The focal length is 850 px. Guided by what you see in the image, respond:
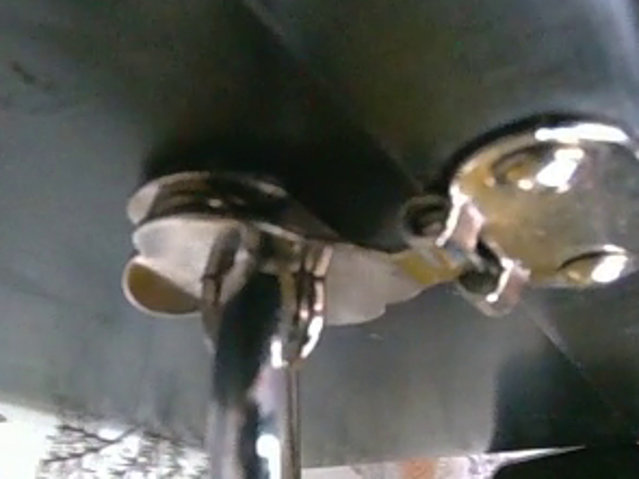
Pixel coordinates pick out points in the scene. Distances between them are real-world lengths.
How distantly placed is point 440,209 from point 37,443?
3.20 inches

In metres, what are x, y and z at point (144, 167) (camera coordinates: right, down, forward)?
(-0.014, -0.005, 0.065)

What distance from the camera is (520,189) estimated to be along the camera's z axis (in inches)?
2.61

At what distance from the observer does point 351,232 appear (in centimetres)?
7.5

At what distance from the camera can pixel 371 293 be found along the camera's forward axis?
8.2 centimetres

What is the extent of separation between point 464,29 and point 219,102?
17 mm

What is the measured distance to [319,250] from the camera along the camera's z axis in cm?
7.1

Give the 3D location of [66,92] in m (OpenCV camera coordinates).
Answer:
(-0.017, -0.010, 0.057)

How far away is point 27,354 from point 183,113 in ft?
0.182

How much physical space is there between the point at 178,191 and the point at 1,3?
2.2cm

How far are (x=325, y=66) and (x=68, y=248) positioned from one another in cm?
3.4

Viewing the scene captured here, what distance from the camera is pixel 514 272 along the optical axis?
0.075 meters

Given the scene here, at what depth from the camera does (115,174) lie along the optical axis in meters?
0.066

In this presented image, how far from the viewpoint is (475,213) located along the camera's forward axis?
69mm

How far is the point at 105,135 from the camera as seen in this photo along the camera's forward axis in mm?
61

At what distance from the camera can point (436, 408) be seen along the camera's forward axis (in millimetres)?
137

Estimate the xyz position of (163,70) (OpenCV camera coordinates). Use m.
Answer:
(-0.010, -0.011, 0.055)
